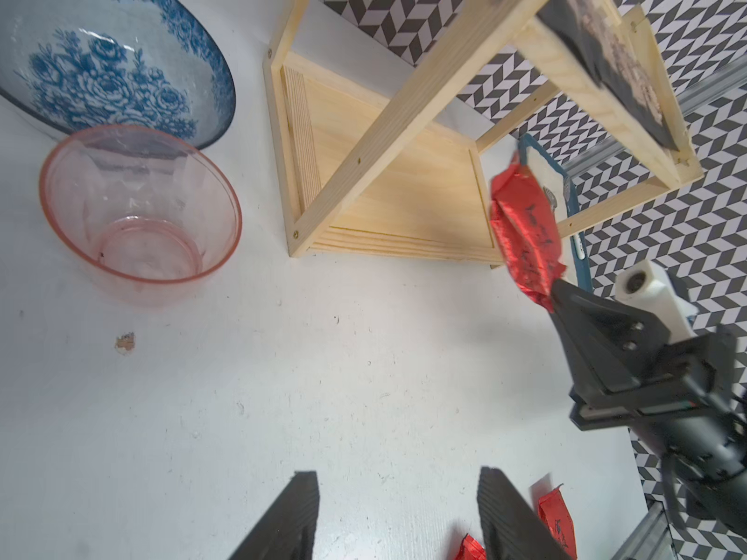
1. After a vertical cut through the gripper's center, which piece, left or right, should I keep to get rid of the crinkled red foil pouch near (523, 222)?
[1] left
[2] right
1
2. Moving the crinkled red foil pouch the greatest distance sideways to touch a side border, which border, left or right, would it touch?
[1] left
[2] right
1
